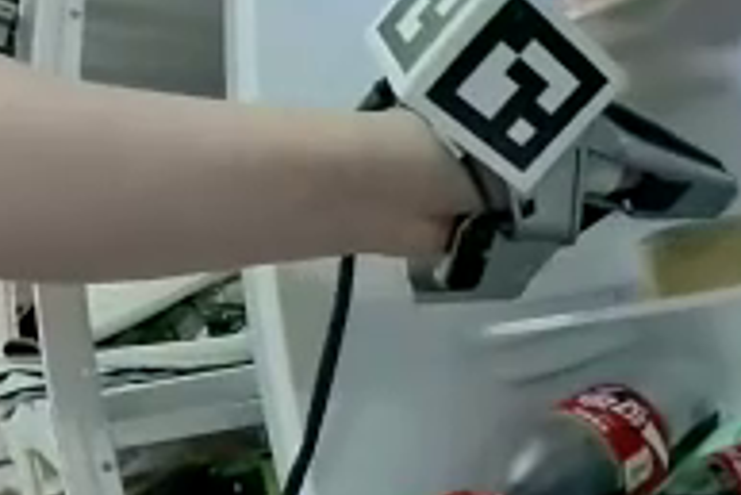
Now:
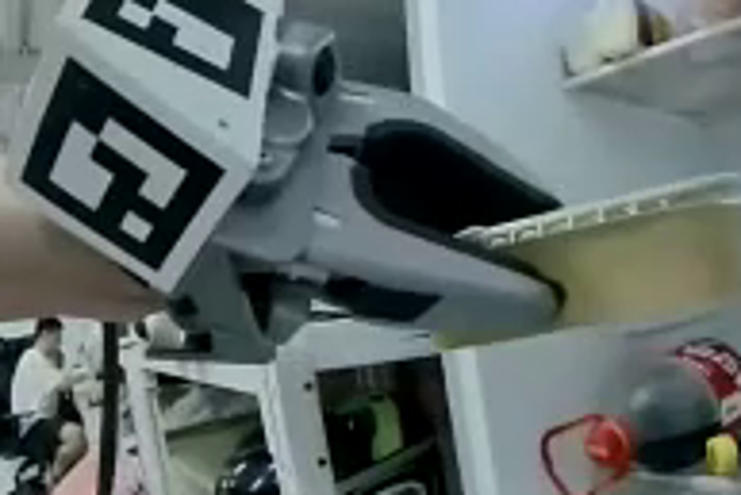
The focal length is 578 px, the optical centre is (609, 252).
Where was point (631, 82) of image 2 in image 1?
hidden
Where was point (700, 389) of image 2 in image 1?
[598, 449]
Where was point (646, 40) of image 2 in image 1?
hidden
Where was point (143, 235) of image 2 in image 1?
moved
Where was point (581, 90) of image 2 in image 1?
hidden
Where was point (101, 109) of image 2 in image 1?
moved
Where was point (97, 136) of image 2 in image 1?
moved
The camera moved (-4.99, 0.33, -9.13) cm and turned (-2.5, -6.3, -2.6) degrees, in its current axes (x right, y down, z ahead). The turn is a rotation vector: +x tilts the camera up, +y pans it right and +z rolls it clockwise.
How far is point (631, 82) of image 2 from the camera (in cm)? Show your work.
Match in image 1: hidden, so can't triangulate
Depth by eye ≈ 54.7 cm
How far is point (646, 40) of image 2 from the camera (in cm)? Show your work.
Match in image 1: hidden, so can't triangulate
Depth by eye ≈ 48.3 cm
